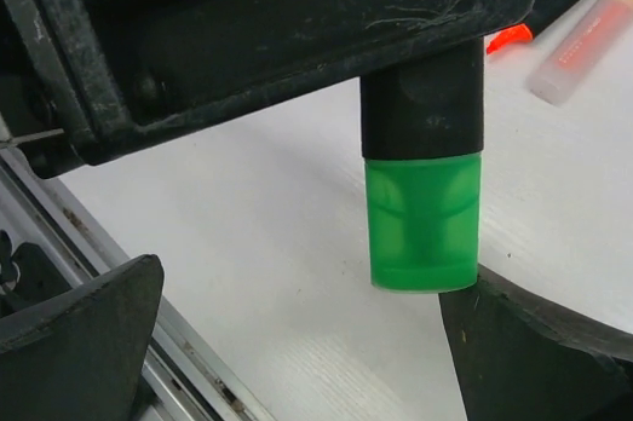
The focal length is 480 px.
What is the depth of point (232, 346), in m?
0.341
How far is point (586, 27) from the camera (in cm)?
30.0
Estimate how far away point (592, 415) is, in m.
0.067
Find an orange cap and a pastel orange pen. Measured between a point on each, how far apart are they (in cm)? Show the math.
Orange cap: at (525, 35), depth ≈ 31.6 cm
Pastel orange pen: at (556, 79), depth ≈ 30.0 cm
Gap in the image plane ≈ 3.5 cm
Depth gap = 31.6 - 30.0 = 1.6 cm
Straight-line distance = sqrt(gap in the image plane^2 + depth gap^2) = sqrt(3.5^2 + 1.6^2) = 3.8 cm
